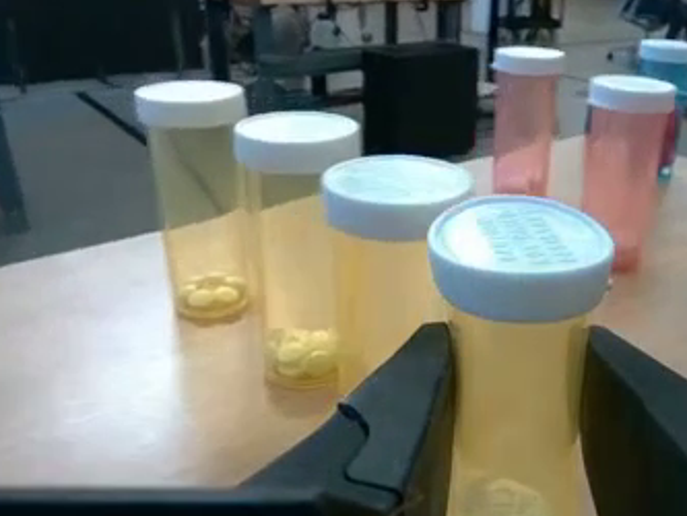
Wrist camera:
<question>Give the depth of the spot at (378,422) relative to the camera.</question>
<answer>Depth: 7.2 cm.</answer>
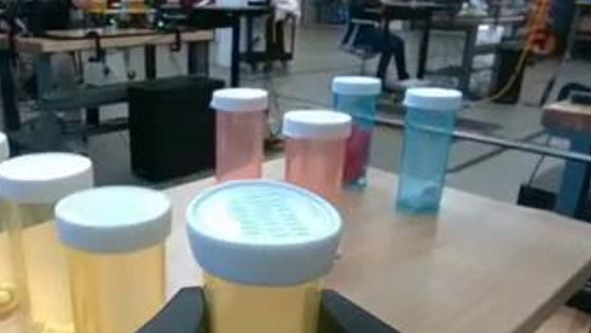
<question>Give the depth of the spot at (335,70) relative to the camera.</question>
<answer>Depth: 542.4 cm.</answer>
